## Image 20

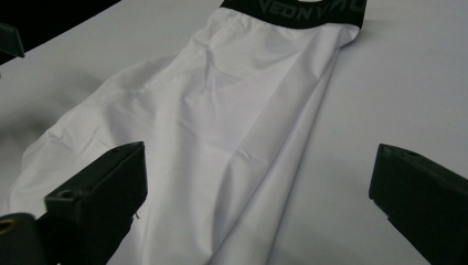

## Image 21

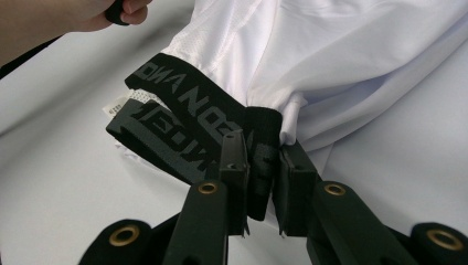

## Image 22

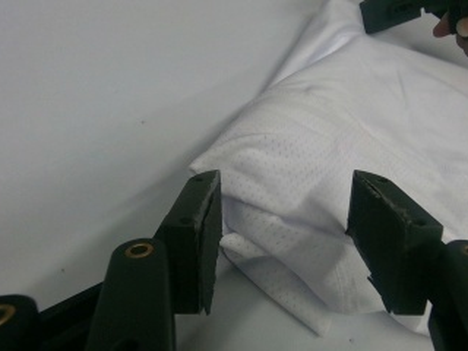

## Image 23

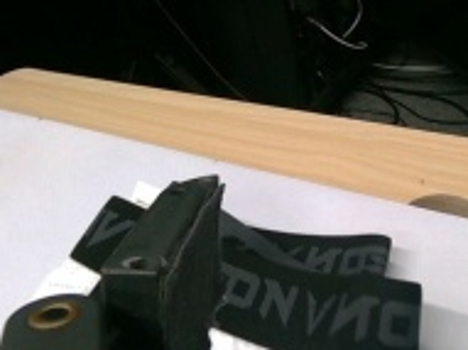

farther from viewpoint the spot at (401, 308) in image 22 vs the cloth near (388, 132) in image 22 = The cloth near (388, 132) in image 22
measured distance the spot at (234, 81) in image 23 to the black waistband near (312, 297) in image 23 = 1360 mm
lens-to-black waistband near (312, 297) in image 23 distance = 211 mm
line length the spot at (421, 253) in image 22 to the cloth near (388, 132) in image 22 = 128 mm
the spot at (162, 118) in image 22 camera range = 151 mm
